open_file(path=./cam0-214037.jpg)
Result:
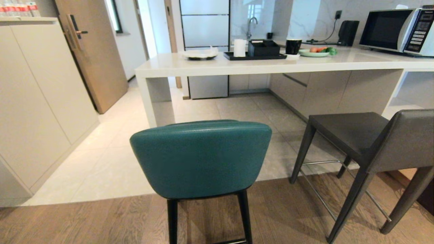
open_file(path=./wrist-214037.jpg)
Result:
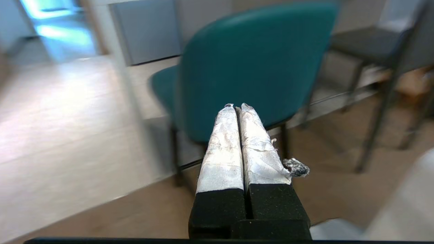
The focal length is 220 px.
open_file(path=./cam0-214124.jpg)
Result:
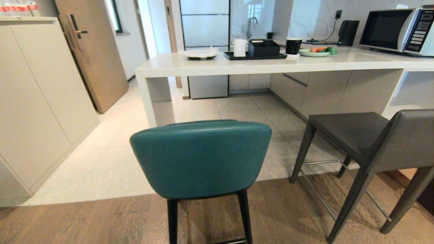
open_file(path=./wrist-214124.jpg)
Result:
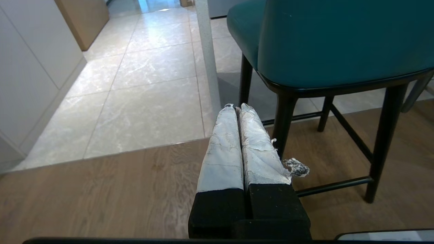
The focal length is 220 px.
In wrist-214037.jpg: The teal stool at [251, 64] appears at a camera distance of 41.0 centimetres.
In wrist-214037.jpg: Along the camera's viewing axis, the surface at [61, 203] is 106.8 centimetres out.
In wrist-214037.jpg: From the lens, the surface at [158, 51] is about 249.9 centimetres away.
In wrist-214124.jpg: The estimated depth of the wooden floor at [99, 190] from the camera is 94.3 centimetres.
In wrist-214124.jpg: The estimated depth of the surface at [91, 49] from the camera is 212.3 centimetres.
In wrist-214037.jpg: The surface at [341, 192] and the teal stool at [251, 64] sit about 94.6 centimetres from each other.
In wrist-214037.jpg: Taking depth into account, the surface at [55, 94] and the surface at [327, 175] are 228.1 centimetres apart.
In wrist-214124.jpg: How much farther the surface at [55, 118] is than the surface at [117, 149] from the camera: 25.3 centimetres.
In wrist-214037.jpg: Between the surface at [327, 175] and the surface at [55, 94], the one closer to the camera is the surface at [327, 175].
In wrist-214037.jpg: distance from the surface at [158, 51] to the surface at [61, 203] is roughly 186.6 centimetres
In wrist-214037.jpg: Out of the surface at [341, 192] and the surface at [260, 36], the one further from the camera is the surface at [341, 192].
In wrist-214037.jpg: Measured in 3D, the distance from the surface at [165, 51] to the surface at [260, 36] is 235.4 centimetres.
